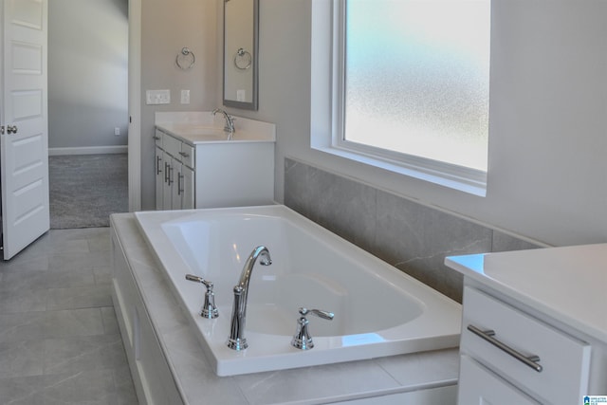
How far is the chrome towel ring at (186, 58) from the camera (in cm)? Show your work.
Opposite edges: (185, 47), (185, 70)
Physical span ≈ 18.3 cm
Span in the image = 70 − 47 = 23 px
Focal length ≈ 700 px
Distance = focal length × physical span / span in the image = 700 × 18.3 / 23 = 557.0 cm
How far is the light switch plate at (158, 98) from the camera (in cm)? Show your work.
Opposite edges: (145, 97), (170, 97)
Physical span ≈ 19.4 cm
Span in the image = 170 − 145 = 25 px
Distance = focal length × physical span / span in the image = 700 × 19.4 / 25 = 543.2 cm
